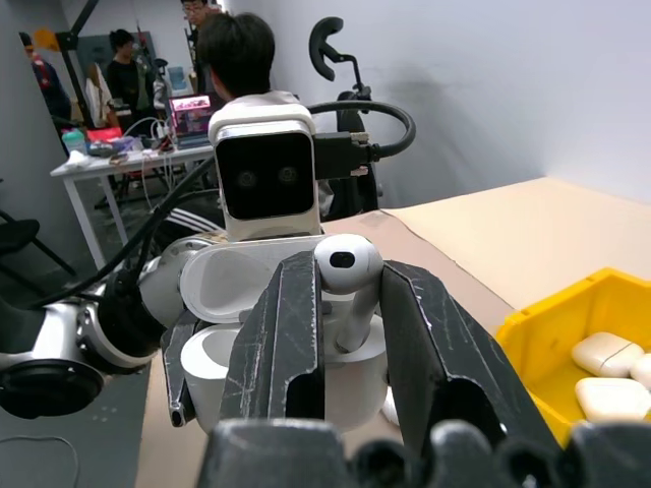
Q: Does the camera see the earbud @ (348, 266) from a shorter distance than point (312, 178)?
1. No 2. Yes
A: 2
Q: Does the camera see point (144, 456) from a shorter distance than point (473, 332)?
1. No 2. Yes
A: 1
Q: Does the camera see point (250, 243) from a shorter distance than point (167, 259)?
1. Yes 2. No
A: 1
